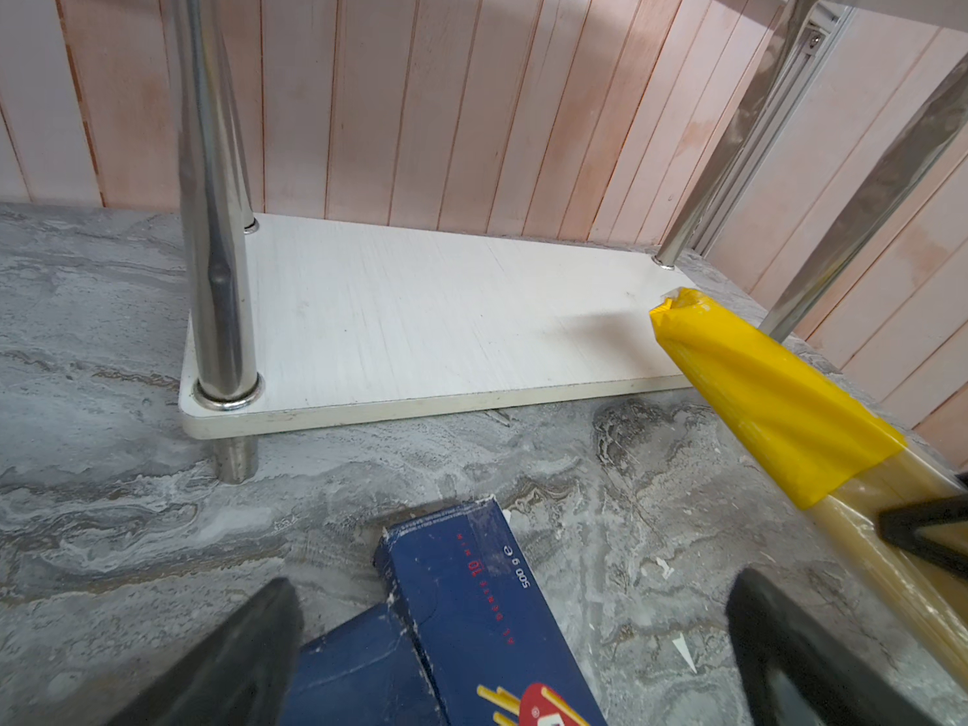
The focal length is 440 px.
Still short of the chrome leg @ [927, 134] after the jaws advance 0.5 meters straight ahead?
no
For the fingers to point straight at the chrome leg @ [927, 134], how much horizontal and vertical travel is needed? Reply in plain English.
Just 0.313 meters right and 0.075 meters up.
Quick one: lateral offset from the jaws to the wide pasta box @ [449, 558]? Reply in plain English.
0.031 meters left, more or less.
Current distance from fingertips to the outer yellow bag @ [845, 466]? Reply in plain English.
Looks like 0.249 meters.
how far forward must the claw go to be level with the wide pasta box @ [449, 558]
Reply in plain English.
The wide pasta box @ [449, 558]: 0.096 meters.
